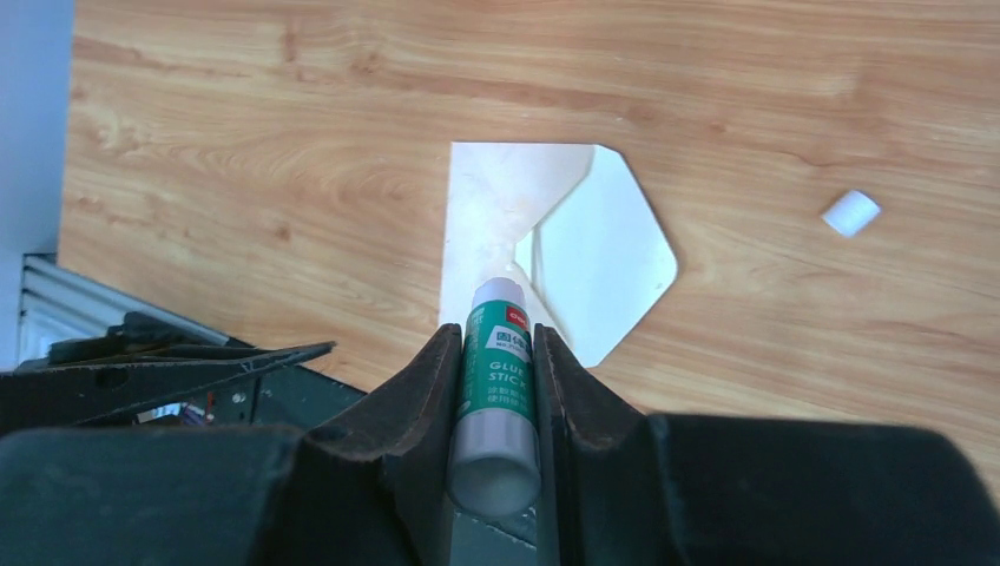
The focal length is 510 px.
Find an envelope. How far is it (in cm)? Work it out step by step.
Position in the image: (553, 229)
Opposite edges: (445, 245), (675, 262)
Apparent span = √((675 − 445)² + (262 − 245)²) = 231 px
True span ≈ 17.3 cm
Depth = focal length × true span ÷ apparent span = 510 × 17.3 ÷ 231 = 38.2 cm
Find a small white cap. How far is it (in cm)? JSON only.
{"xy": [855, 209], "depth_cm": 28.4}
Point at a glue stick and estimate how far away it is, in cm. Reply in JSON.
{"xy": [494, 478], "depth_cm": 9.8}
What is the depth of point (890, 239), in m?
0.291
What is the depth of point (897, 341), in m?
0.294
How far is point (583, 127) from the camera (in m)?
0.356
